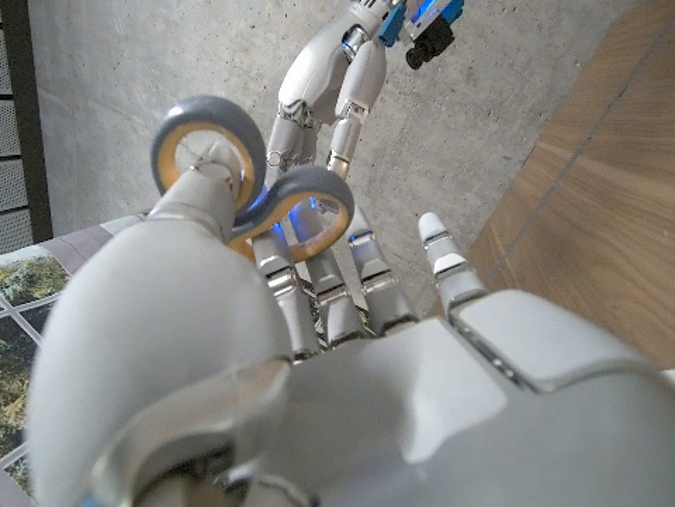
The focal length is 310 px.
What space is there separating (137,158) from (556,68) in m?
1.18

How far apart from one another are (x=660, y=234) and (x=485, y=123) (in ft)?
1.63

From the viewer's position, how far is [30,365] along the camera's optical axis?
0.40 m

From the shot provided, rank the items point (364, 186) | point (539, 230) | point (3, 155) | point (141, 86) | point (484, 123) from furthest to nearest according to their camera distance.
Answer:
point (3, 155) > point (141, 86) > point (364, 186) > point (484, 123) > point (539, 230)

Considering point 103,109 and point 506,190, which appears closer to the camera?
point 506,190

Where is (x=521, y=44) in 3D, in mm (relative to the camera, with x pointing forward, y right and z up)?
(673, 359, 381)

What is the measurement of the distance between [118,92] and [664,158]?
1268mm

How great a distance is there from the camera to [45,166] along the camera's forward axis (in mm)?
1176

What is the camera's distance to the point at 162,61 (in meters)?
0.89

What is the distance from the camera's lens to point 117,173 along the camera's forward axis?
1.08m

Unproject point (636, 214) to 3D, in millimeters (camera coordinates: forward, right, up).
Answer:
(340, 290, 34)

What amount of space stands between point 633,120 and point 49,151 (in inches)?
65.81

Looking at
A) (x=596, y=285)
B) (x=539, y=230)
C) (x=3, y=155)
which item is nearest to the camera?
(x=596, y=285)

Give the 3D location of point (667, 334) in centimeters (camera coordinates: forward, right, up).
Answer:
(25.3, 23.7, -5.5)

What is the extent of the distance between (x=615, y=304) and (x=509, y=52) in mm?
564

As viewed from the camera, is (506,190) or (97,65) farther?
(97,65)

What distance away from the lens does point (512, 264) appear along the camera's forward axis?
0.55m

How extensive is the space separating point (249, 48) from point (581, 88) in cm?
72.7

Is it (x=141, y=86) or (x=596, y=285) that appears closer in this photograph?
(x=596, y=285)

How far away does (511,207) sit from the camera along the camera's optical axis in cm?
67.8

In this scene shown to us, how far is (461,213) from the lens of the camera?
808 millimetres

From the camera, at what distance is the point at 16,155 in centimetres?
107.2

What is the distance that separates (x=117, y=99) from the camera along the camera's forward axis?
3.199ft
